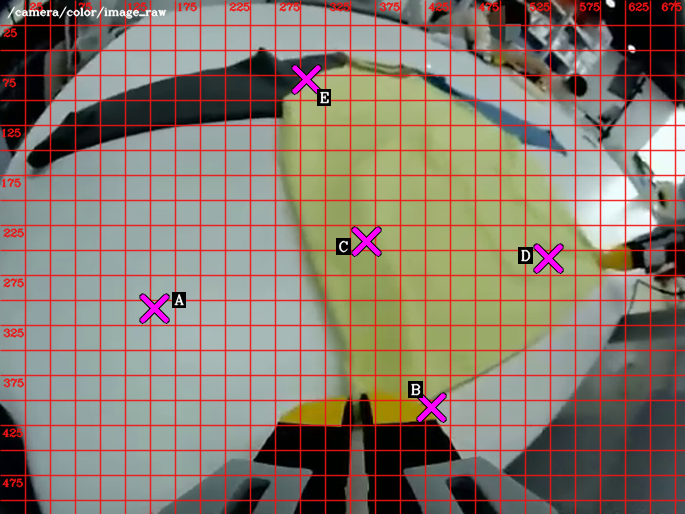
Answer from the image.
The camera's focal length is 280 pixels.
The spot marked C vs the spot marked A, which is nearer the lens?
spot marked A

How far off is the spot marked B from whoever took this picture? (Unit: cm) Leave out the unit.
12.8

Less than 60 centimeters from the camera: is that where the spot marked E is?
yes

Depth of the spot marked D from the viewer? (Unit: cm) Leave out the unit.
21.7

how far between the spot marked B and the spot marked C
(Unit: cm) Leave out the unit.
10.3

